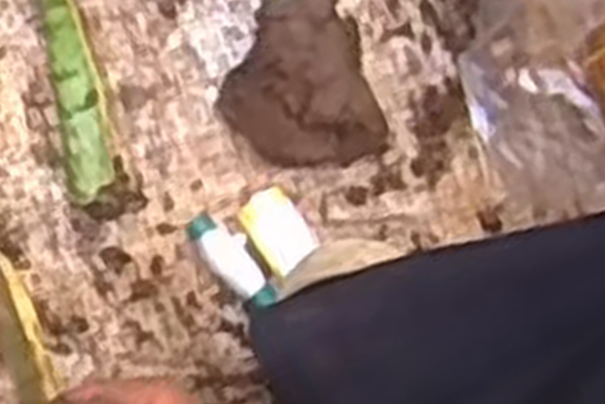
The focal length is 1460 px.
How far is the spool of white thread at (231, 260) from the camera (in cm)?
70.6
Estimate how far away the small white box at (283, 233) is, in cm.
70.9
